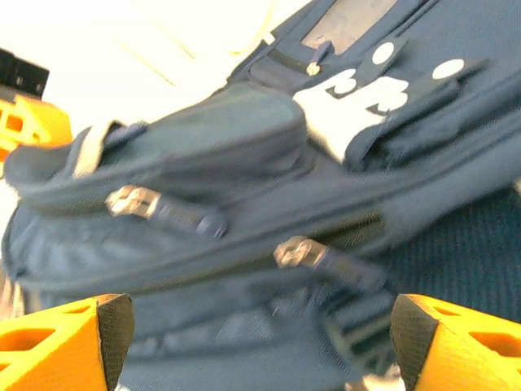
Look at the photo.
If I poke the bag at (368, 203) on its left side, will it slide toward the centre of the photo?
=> no
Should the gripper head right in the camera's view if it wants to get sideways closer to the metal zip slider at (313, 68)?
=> yes
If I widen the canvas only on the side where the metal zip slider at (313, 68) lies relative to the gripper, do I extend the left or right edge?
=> right
